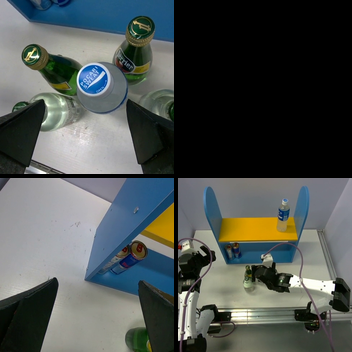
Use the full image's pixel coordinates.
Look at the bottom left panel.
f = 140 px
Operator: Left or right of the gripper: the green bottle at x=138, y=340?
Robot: right
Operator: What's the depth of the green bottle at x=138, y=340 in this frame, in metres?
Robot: 0.358
